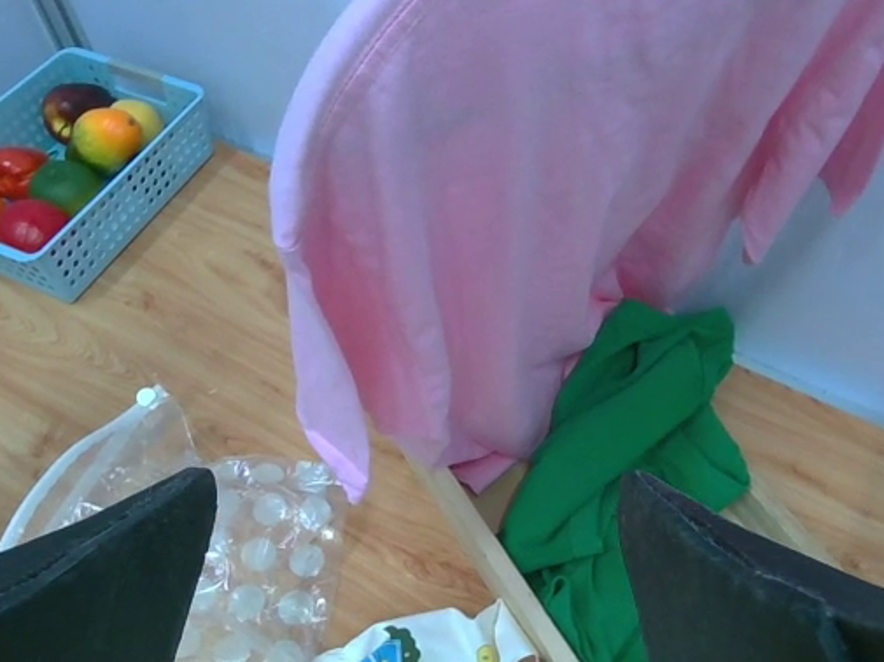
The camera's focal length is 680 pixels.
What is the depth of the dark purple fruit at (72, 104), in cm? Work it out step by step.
True size ≈ 7.8 cm
Edge pixels: (47, 127), (96, 84)
Size in pixels = √((96 − 47)² + (127 − 84)²) = 65 px
Depth = focal length × true size ÷ size in pixels = 680 × 7.8 ÷ 65 = 81.6 cm
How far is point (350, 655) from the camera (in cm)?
52.5
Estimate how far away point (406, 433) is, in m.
0.433
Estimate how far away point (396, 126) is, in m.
0.255
